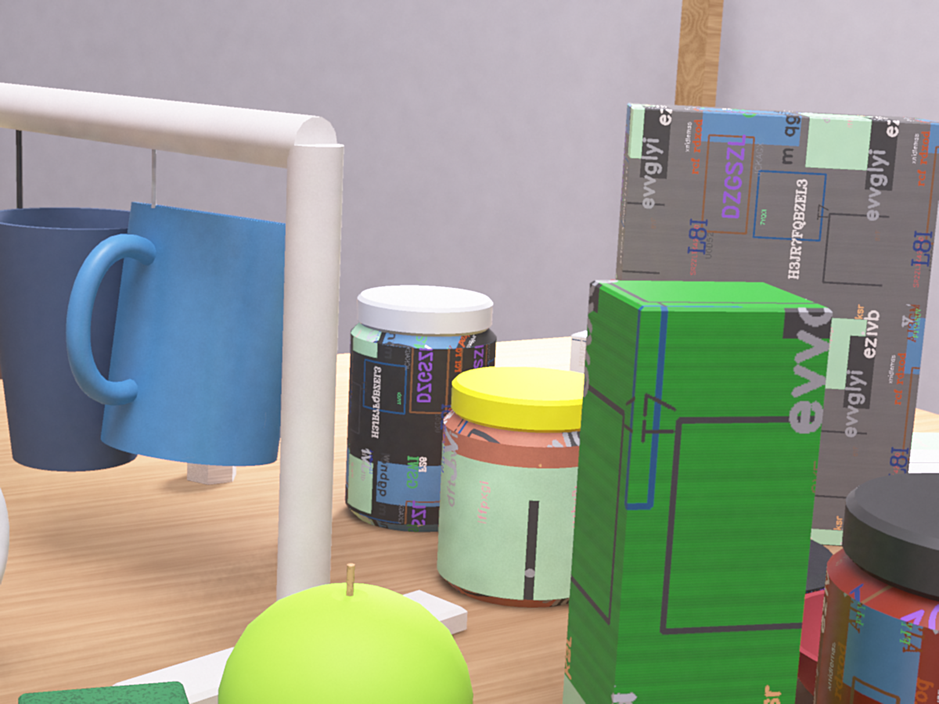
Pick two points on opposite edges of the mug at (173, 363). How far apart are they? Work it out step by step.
True size ≈ 10.7 cm
Edge pixels: (171, 460), (177, 207)
Size in pixels = √((177 - 171)² + (460 - 207)²) = 253 px
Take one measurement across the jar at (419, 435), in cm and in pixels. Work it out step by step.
True size ≈ 13.1 cm
Edge pixels: (416, 531), (425, 286)
Size in pixels = √((425 - 416)² + (531 - 286)²) = 245 px
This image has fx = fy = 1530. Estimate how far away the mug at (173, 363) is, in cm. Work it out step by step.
Distance from the camera = focal length × true size / size in pixels = 1530 × 10.7 / 253 = 64.7 cm
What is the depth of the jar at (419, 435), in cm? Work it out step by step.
Distance from the camera = focal length × true size / size in pixels = 1530 × 13.1 / 245 = 81.8 cm
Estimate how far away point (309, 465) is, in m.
0.586
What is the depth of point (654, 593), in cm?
33.4
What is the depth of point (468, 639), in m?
0.654
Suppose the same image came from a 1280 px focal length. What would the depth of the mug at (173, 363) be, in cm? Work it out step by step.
Distance from the camera = focal length × true size / size in pixels = 1280 × 10.7 / 253 = 54.1 cm
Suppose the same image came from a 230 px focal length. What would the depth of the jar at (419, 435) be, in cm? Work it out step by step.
Distance from the camera = focal length × true size / size in pixels = 230 × 13.1 / 245 = 12.3 cm
